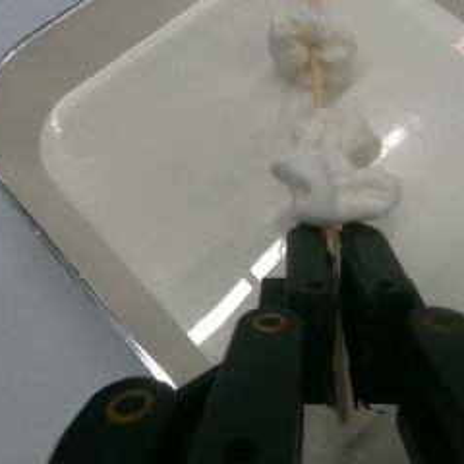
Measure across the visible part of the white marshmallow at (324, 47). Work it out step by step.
Real size: about 2.7 cm
Edges: (268, 43), (357, 50)
Apparent size = sqrt((357 - 268)^2 + (50 - 43)^2) = 89 px
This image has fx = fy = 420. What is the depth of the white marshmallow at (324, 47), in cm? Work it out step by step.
Depth = focal length * real size / apparent size = 420 * 2.7 / 89 = 12.7 cm
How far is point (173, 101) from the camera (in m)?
0.131
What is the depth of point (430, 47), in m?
0.139
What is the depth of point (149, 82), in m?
0.133
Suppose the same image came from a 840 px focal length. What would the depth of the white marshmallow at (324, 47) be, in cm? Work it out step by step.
Depth = focal length * real size / apparent size = 840 * 2.7 / 89 = 25.5 cm
